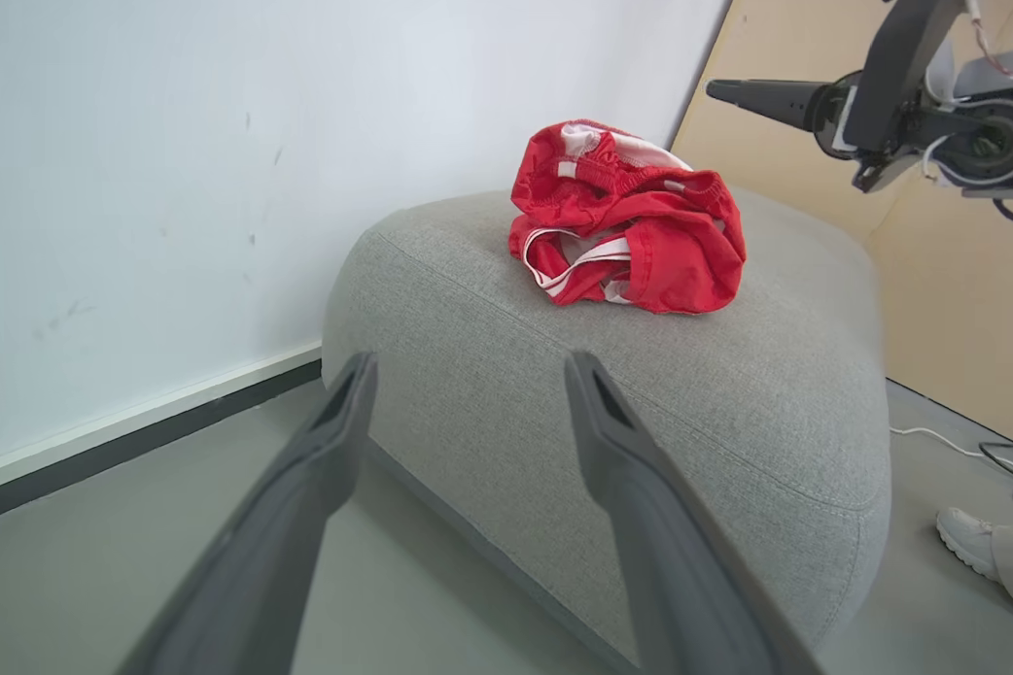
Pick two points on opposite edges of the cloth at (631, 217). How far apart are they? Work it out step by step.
Physical size ≈ 19.3 cm
Endpoints: (519, 209), (740, 225)
Apparent size = √((740 - 519)² + (225 - 209)²) = 222 px
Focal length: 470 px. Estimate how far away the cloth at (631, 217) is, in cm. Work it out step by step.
Depth = focal length · physical size / apparent size = 470 · 19.3 / 222 = 40.9 cm
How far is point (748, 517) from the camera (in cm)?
32.5
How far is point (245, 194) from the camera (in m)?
0.494
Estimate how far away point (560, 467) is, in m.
0.384
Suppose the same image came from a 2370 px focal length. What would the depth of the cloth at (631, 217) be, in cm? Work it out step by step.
Depth = focal length · physical size / apparent size = 2370 · 19.3 / 222 = 206.0 cm
